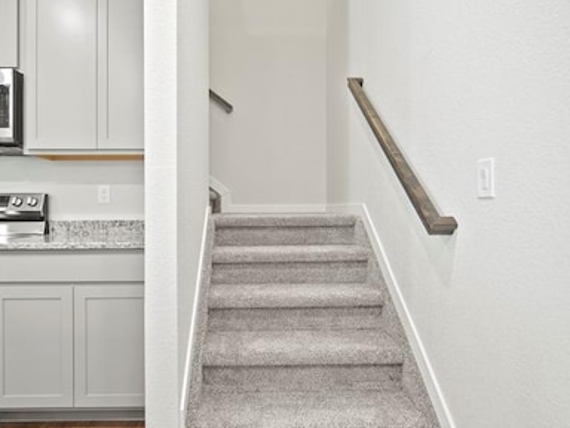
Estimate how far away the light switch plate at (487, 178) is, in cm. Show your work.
Edge pixels: (487, 157), (486, 199)
Actual span ≈ 12.7 cm
Apparent span = √((487 − 486)² + (199 − 157)²) = 42 px
Focal length ≈ 520 px
Distance from the camera = focal length × actual span / apparent span = 520 × 12.7 / 42 = 157.2 cm
